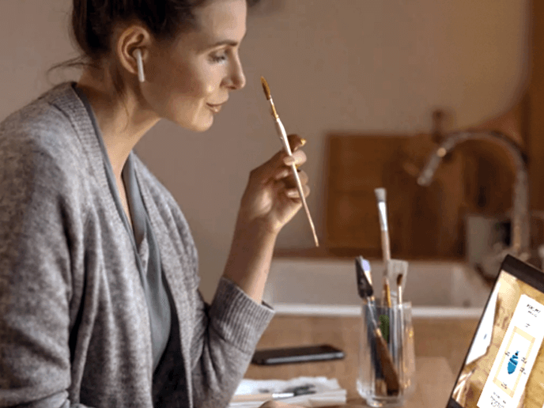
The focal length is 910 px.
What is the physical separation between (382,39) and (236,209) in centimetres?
61

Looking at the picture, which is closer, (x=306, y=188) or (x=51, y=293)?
(x=51, y=293)

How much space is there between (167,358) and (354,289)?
3.73 ft

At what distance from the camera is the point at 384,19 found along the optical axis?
2.44 metres

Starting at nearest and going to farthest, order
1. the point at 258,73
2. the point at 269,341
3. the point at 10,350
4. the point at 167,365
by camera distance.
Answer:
the point at 10,350, the point at 167,365, the point at 269,341, the point at 258,73

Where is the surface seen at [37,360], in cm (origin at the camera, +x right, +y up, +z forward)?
(-23, -16, 93)

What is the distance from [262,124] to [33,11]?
0.70 metres

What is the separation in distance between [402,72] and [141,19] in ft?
4.77

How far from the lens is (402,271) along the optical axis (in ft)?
4.36

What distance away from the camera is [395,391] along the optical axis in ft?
4.20

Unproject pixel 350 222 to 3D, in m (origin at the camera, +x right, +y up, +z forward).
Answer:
(0.21, -0.05, 2.46)

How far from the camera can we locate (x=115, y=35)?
1.11 meters

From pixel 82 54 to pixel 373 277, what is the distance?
121cm

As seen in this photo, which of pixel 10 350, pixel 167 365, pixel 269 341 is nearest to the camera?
pixel 10 350

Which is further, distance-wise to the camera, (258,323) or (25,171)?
(258,323)

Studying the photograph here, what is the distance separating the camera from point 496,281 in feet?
3.87

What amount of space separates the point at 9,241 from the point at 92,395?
0.75ft

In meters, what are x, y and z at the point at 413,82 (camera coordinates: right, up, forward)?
(0.38, 0.33, 2.46)

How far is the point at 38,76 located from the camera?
252 cm

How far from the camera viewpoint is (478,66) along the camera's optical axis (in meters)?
2.44

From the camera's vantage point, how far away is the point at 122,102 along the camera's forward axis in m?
1.15

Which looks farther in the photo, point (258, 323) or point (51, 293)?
point (258, 323)

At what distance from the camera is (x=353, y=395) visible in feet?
4.35
